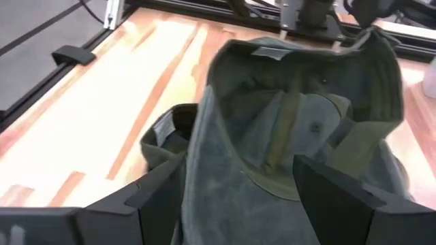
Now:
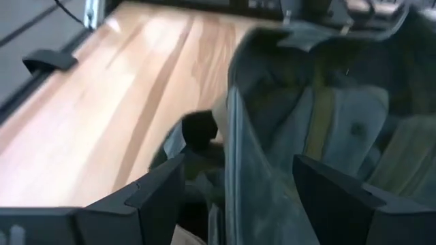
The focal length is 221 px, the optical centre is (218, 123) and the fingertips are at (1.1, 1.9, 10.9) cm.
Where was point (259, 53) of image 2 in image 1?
[238, 60]
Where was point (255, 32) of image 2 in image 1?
[229, 43]
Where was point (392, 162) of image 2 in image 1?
[338, 156]
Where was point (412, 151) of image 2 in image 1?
[355, 148]
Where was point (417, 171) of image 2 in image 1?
[355, 164]
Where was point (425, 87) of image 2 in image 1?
[381, 99]
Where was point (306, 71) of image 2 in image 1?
[286, 77]
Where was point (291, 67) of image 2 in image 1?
[272, 73]
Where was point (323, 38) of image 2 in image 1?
[288, 51]
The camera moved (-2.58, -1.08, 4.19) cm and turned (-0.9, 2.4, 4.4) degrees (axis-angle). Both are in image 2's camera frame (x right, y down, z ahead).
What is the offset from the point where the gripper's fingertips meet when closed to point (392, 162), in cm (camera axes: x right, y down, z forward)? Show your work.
Match in image 1: (338, 156)
Lens distortion: small
Corrected for the turn = (338, 156) rotated by (0.9, -2.4, -4.4) degrees = (328, 143)
Disparity in x = 328 - 392 = -64 px
Pixels from centre = 328 - 218 = 110 px
Depth = (focal length · move right - pixels from centre · move ahead) / disparity = (221 · (-2.58) - 110 · 4.19) / (-64) = (-570.18 - 460.9) / (-64) = -1031.08 / (-64) = 16.1 cm
Right of the camera = (x - centre x) · depth / focal length = (392 - 218) · 16.1 / 221 = 12.7 cm
Down from the camera = (y - centre y) · depth / focal length = (162 - 123) · 16.1 / 221 = 2.8 cm
From the fingertips = (right, down, depth) - fingertips = (12.7, 2.8, 16.1) - (1.1, 1.9, 10.9) = (11.6, 0.9, 5.2) cm
Between the fingers? no
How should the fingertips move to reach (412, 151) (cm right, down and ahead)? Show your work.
Match in image 1: (355, 148)
Lens distortion: small
Corrected for the turn = (355, 148) rotated by (0.9, -2.4, -4.4) degrees = (344, 134)
Disparity in x = 344 - 412 = -68 px
Pixels from centre = 344 - 218 = 126 px
Depth = (focal length · move right - pixels from centre · move ahead) / disparity = (221 · (-2.58) - 126 · 4.19) / (-68) = (-570.18 - 527.94) / (-68) = -1098.12 / (-68) = 16.1 cm
Right of the camera ≈ 14.3 cm
Down from the camera ≈ 2.1 cm
From the fingertips = (right, down, depth) - fingertips = (14.3, 2.1, 16.1) - (1.1, 1.9, 10.9) = (13.2, 0.2, 5.2) cm
Between the fingers? no
